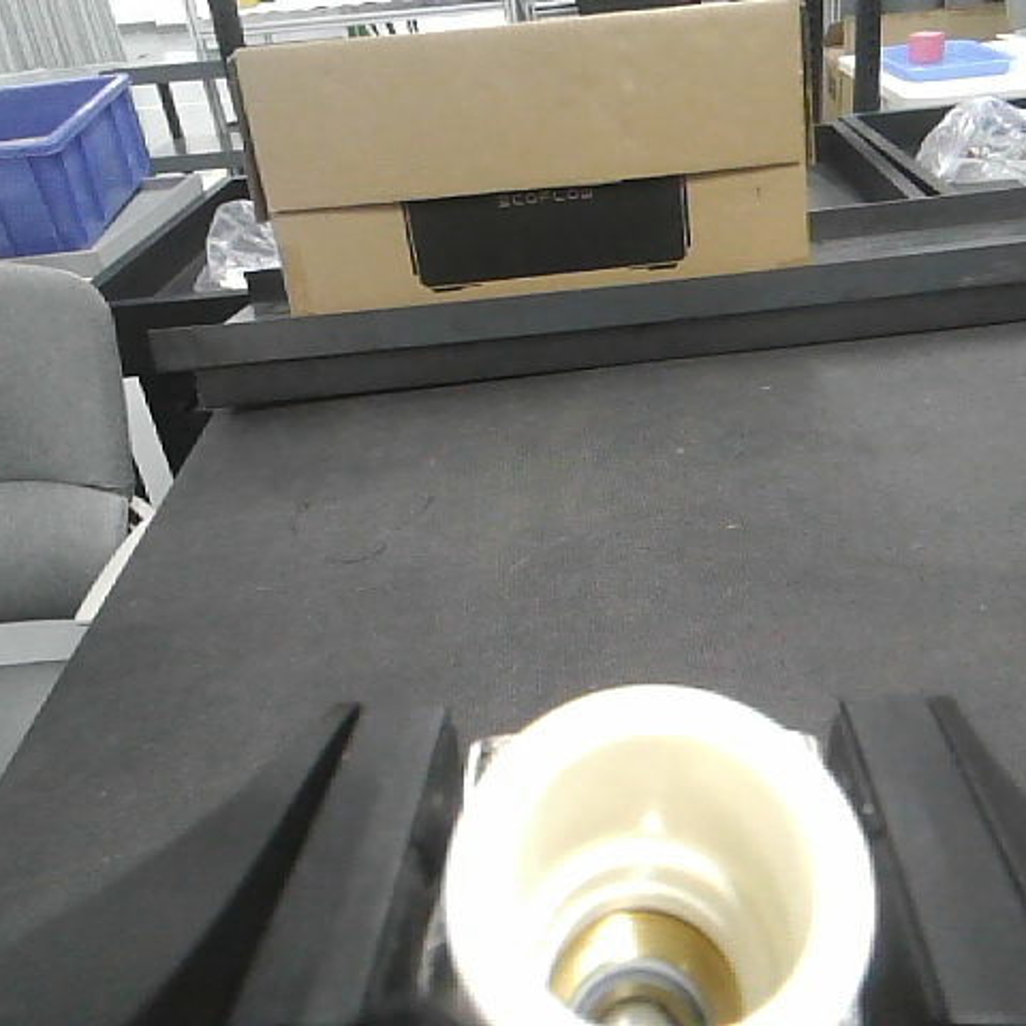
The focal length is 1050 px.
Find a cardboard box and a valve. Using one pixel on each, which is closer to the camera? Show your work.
Cardboard box: pixel (524, 152), depth ≈ 87.7 cm
Valve: pixel (661, 845), depth ≈ 10.1 cm
Compare the depths: 10.1 < 87.7
Closer to the camera: valve
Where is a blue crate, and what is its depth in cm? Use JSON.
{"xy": [50, 152], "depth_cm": 135.9}
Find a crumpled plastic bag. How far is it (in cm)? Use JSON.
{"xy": [1007, 140], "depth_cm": 167.8}
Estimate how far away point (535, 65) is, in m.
0.85
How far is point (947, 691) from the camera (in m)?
0.57
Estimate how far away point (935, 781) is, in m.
0.09
